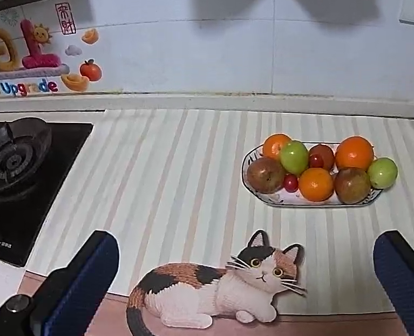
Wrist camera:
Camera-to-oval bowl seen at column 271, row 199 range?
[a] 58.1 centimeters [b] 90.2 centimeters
a
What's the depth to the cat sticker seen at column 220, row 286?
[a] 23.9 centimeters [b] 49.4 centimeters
b
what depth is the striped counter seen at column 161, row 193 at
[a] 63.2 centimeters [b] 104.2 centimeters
a
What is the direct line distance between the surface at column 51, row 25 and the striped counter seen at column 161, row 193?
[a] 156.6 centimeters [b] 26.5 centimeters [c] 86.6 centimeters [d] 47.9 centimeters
d
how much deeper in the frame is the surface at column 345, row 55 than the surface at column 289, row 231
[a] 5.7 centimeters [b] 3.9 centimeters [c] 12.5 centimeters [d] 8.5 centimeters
d
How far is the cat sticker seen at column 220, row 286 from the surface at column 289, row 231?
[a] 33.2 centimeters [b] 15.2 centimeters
b
